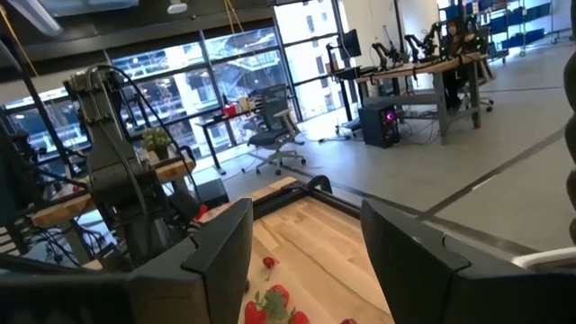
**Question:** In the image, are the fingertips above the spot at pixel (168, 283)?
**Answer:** yes

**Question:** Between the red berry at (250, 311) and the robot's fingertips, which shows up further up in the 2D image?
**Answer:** the robot's fingertips

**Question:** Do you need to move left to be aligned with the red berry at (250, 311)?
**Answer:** yes

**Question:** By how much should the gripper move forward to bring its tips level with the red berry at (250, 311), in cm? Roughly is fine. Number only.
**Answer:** 21

